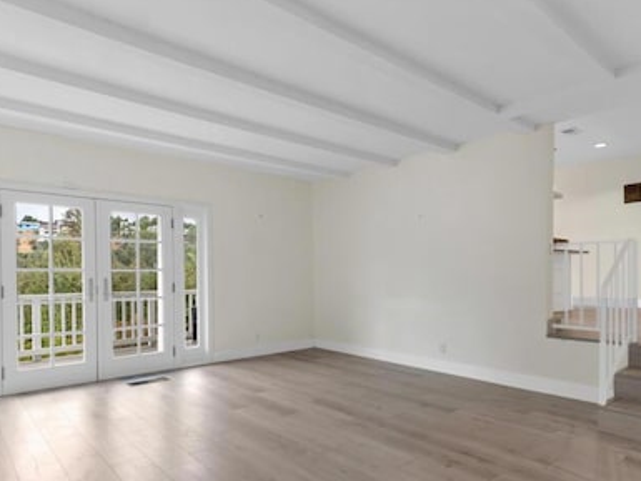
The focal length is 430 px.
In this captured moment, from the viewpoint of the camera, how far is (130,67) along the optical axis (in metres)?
3.21

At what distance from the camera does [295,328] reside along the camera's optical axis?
6.66 m

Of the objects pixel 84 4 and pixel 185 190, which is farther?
pixel 185 190

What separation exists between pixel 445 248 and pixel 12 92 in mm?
4274

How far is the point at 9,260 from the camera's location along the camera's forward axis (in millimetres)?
4629

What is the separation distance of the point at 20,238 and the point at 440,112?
436 cm

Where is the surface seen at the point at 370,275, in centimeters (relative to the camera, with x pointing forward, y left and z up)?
(600, -73, -51)

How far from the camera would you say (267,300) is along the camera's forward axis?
21.0ft

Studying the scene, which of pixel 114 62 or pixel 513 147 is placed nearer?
pixel 114 62

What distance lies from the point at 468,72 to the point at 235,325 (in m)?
4.37

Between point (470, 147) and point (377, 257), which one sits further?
point (377, 257)

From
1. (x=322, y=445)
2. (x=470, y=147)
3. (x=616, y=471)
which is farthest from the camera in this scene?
(x=470, y=147)

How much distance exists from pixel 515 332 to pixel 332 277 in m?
3.00

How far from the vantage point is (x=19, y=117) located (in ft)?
13.9

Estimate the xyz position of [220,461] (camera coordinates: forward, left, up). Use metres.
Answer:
(2.72, 0.63, -1.43)

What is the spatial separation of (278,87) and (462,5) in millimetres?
1477

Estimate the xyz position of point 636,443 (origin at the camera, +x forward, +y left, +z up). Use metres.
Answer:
(2.66, -2.18, -1.40)

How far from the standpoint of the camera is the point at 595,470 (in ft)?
7.62

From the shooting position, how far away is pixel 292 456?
274 centimetres

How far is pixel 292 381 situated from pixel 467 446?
231cm

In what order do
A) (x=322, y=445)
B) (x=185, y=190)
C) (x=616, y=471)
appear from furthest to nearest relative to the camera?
1. (x=185, y=190)
2. (x=322, y=445)
3. (x=616, y=471)

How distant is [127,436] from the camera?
3.23m

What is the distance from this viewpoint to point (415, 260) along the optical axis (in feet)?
17.7
